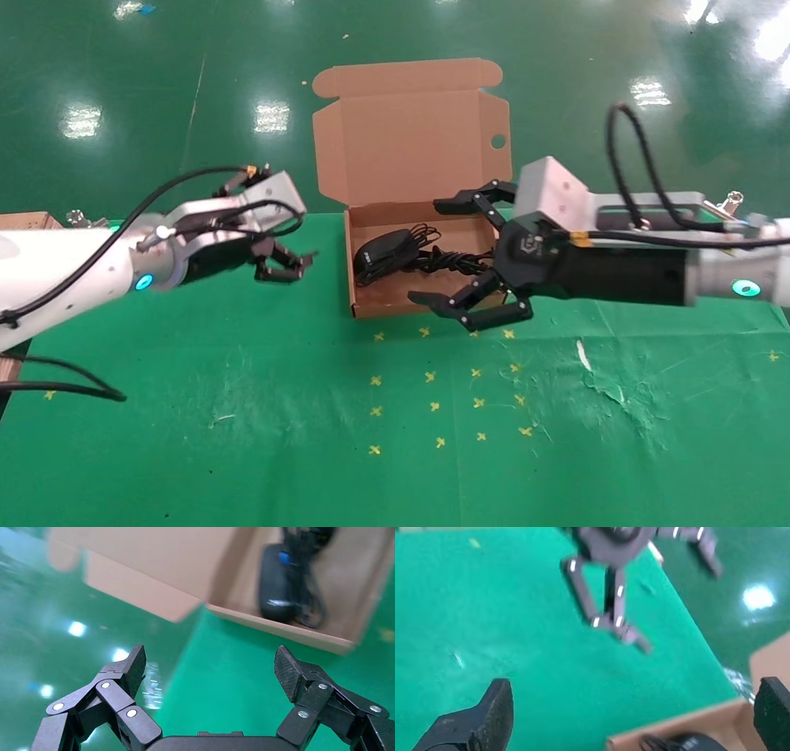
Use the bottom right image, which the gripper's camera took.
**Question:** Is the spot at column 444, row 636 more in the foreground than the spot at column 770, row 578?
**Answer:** yes

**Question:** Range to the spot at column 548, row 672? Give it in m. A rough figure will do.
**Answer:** 0.5 meters

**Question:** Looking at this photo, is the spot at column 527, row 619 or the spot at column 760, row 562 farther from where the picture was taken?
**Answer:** the spot at column 760, row 562

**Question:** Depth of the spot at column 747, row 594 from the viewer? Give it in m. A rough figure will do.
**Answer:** 1.4 meters

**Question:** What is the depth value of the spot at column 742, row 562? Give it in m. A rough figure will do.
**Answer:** 1.6 meters

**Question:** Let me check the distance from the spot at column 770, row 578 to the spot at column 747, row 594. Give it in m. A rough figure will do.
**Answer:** 0.2 meters

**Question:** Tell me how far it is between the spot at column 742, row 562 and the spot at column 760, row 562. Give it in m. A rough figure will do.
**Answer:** 0.1 meters

